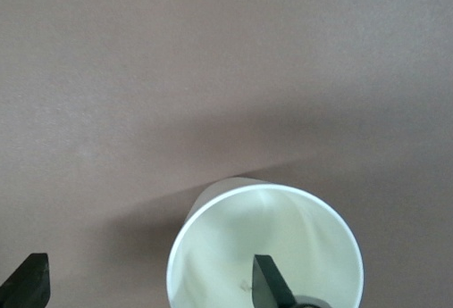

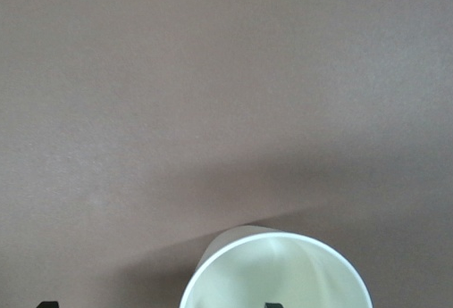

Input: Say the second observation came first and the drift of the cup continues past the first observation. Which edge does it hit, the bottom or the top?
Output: the top
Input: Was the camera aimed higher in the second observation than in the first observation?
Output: yes
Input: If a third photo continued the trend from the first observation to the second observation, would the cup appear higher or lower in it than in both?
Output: lower
